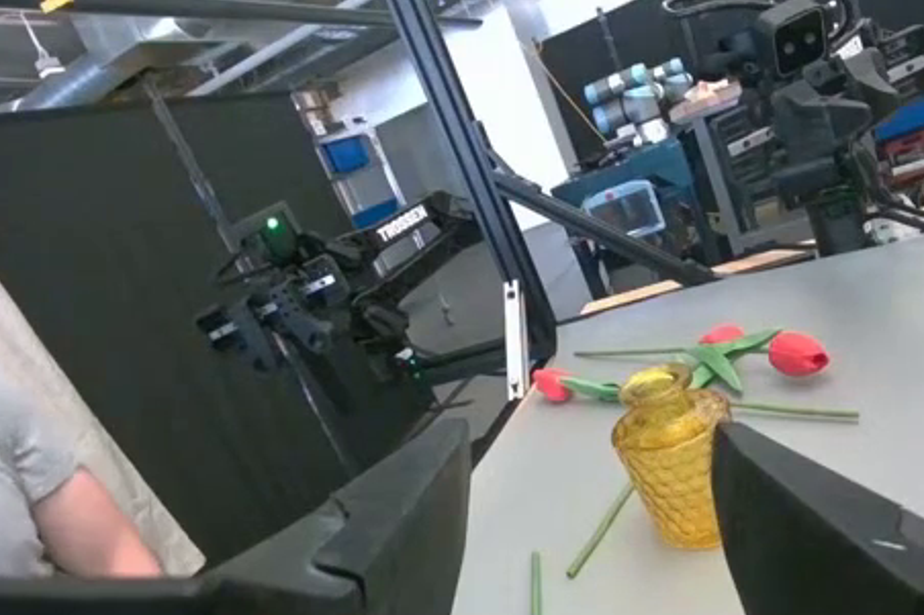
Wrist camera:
Operator: Along the gripper's pointing direction, how far is the fingertip plane from the yellow vase at (673,450)?
A: 15.6 centimetres B: 11.0 centimetres C: 22.2 centimetres D: 31.7 centimetres
Robot: C
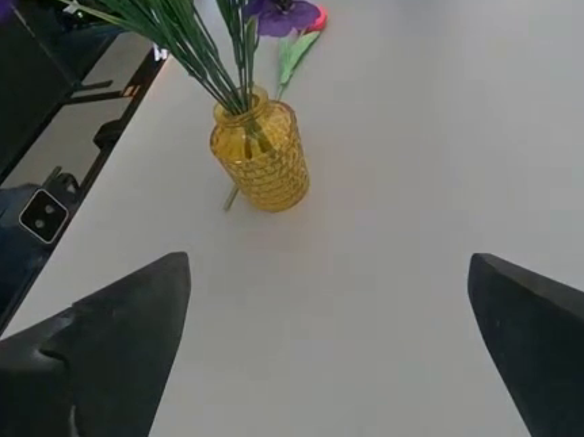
Operator: Along the gripper's pointing direction, how far is the fingertip plane from the yellow vase at (260,153)?
A: 23.1 centimetres B: 11.9 centimetres
Robot: A
